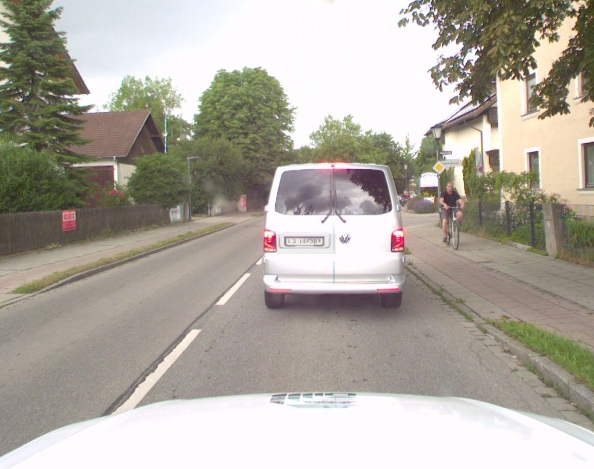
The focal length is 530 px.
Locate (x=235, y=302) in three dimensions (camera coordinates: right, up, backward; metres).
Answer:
(-0.88, -0.95, -7.73)

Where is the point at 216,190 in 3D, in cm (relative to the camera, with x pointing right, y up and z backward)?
(-589, 328, -3870)

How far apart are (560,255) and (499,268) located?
5.89 feet

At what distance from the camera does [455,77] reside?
24.1 ft

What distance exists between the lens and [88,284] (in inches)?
383

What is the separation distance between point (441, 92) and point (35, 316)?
666cm

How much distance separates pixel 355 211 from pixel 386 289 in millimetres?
1003

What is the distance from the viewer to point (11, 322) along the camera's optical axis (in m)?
6.79

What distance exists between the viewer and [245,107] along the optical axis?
50669 mm

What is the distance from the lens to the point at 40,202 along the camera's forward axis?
15652mm

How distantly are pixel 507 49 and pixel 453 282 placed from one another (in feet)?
14.5

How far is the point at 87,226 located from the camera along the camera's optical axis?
17.7 meters

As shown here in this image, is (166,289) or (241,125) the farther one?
(241,125)

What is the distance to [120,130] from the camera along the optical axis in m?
42.7

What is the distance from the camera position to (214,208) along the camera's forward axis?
3880cm

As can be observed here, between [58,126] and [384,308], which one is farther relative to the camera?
[58,126]

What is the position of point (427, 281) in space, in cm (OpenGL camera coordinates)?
(226, -79, -920)

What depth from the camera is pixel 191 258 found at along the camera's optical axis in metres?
13.3

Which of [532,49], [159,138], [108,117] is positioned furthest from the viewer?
[159,138]

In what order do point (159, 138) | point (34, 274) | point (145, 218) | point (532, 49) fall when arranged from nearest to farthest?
1. point (532, 49)
2. point (34, 274)
3. point (145, 218)
4. point (159, 138)

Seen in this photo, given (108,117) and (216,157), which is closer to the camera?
(216,157)

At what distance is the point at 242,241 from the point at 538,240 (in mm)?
9404

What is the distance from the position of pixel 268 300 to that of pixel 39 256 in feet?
30.6
